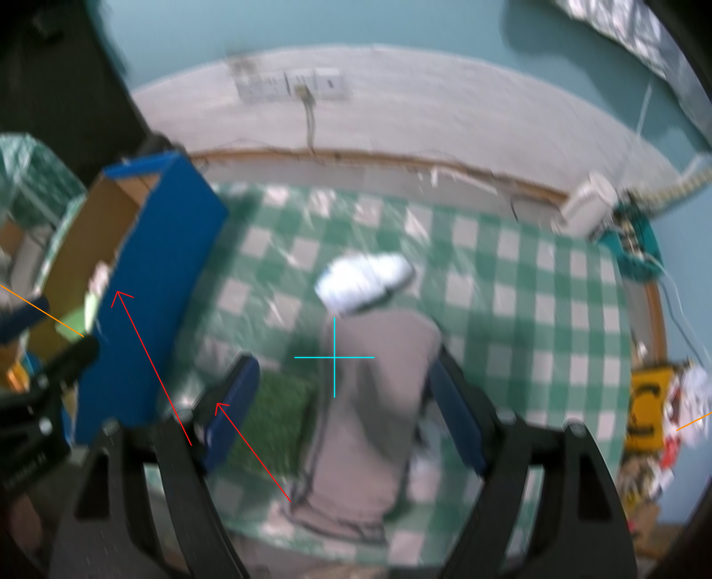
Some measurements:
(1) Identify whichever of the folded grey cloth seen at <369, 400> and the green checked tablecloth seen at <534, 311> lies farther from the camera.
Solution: I think the green checked tablecloth.
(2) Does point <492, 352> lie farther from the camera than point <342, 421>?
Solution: Yes.
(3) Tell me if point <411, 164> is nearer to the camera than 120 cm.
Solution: Yes.
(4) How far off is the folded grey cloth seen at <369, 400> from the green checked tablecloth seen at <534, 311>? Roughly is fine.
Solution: Around 22 cm.
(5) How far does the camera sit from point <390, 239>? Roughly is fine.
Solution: 30 cm.
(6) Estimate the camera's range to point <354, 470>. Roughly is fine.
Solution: 16 cm, roughly.
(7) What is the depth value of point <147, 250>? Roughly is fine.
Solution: About 20 cm.
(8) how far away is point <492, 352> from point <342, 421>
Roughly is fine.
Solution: Looks like 18 cm.
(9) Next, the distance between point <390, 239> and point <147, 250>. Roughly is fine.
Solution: Looks like 25 cm.
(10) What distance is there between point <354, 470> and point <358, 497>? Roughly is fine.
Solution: They're about 2 cm apart.
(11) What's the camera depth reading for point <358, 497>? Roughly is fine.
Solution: About 15 cm from the camera.
